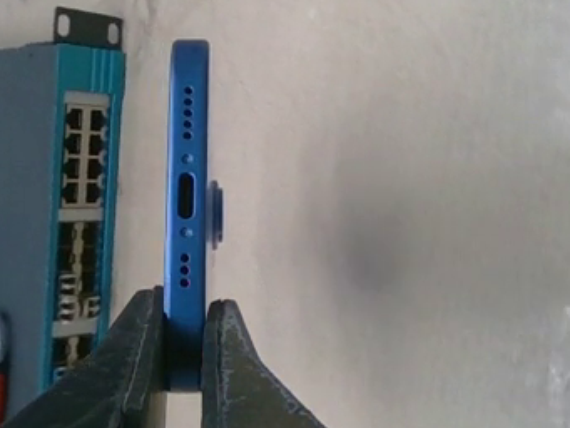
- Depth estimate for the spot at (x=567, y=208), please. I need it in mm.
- around 228 mm
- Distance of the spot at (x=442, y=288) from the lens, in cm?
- around 26.1 cm
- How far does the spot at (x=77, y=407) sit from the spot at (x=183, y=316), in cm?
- around 4.2 cm
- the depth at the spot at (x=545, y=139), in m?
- around 0.232 m
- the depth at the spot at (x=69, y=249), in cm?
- around 40.5 cm
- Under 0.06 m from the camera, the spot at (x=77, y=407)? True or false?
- false
